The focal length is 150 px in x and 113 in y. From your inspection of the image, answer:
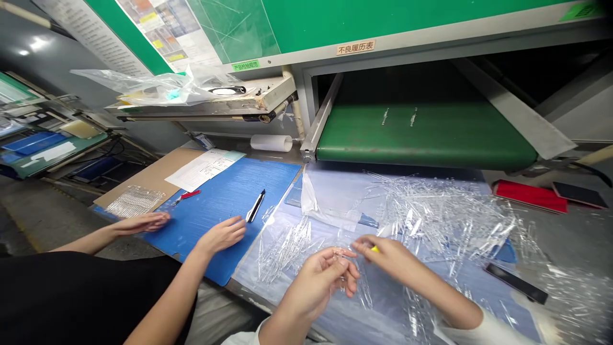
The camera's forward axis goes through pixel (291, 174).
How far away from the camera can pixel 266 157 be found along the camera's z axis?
66.0 centimetres

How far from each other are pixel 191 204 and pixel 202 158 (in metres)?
0.324

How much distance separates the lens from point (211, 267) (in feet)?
1.253

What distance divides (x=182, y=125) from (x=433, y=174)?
1202 mm

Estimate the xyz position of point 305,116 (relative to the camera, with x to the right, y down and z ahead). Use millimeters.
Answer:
(52, -277, 547)

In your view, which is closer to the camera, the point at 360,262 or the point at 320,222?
the point at 360,262

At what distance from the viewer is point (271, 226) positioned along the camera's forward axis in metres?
0.425

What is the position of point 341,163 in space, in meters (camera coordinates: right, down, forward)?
(0.177, -0.050, 0.535)

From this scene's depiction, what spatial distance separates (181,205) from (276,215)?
368mm

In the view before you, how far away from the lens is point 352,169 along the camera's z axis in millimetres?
511

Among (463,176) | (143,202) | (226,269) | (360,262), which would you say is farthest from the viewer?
(143,202)

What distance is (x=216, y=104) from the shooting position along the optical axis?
1.229 ft

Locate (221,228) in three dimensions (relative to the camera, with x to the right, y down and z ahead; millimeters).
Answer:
(-166, 170, 356)

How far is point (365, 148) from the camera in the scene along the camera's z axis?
392mm

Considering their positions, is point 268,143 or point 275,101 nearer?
point 275,101

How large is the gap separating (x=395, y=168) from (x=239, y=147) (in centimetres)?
68.5

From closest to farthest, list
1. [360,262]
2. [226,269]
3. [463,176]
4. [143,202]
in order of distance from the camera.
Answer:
[360,262], [226,269], [463,176], [143,202]

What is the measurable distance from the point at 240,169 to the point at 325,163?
0.347m

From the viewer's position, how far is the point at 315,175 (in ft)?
1.693

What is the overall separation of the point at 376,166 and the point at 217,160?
670 mm

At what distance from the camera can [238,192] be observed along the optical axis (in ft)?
1.783

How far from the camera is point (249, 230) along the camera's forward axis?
0.431 m

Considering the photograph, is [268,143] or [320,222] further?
[268,143]
